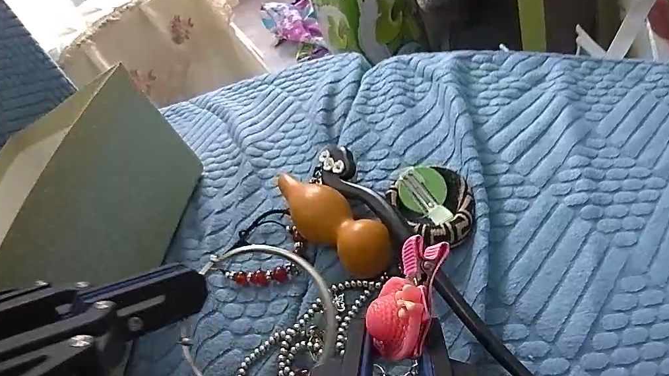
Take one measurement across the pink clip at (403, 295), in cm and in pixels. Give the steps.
Physical size ≈ 3.6 cm
Edge pixels: (387, 358), (419, 236)
Size in the image = √((419 - 387)² + (358 - 236)²) = 126 px
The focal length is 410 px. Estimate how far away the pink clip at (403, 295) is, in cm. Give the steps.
Distance = focal length × physical size / size in the image = 410 × 3.6 / 126 = 11.7 cm
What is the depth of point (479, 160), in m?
0.222
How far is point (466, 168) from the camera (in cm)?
21.9
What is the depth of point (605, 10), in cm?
56.5
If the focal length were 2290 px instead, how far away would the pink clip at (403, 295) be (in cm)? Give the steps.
Distance = focal length × physical size / size in the image = 2290 × 3.6 / 126 = 65.4 cm
